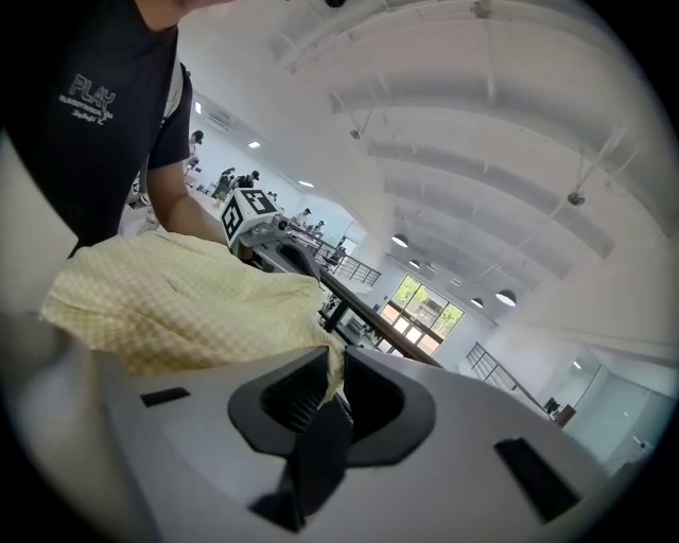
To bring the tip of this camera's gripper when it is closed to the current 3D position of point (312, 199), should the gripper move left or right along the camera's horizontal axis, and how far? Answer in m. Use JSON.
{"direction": "left", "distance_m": 1.056}

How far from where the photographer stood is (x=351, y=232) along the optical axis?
6.059 meters

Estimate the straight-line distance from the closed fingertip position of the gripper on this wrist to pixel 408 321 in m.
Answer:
7.143

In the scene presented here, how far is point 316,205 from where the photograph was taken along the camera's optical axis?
20.077ft

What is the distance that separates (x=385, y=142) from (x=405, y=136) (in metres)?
0.623

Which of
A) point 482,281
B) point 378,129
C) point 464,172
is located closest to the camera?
point 464,172

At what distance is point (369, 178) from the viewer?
4344 millimetres

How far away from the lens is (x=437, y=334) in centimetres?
591.8

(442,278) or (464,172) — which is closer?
(464,172)

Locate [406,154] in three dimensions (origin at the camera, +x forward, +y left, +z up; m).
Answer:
(2.905, -1.485, 2.527)

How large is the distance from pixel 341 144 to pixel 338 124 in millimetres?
485

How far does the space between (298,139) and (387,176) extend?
2.674m

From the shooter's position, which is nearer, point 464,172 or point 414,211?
point 464,172

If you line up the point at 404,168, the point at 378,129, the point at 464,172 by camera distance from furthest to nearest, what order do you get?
the point at 404,168, the point at 378,129, the point at 464,172

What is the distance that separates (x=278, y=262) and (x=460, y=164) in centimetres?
360.2

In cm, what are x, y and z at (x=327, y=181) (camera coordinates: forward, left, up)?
(388.3, 30.6, 230.3)

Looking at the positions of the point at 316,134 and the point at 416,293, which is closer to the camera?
the point at 316,134

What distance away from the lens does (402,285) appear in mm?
6364

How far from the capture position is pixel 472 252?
4.103 m

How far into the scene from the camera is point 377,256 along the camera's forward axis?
683.1 centimetres

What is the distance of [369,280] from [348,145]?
4787mm

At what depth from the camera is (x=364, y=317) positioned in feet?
2.599

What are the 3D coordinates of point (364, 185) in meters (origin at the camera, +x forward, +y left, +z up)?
(4.446, -0.764, 2.541)

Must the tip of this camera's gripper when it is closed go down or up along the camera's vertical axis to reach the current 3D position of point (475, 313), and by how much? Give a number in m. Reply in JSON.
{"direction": "down", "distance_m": 1.835}

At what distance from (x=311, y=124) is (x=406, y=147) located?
205.4cm

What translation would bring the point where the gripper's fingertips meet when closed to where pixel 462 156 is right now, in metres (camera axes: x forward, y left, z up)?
(1.911, -2.139, 2.018)

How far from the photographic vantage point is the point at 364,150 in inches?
139.90
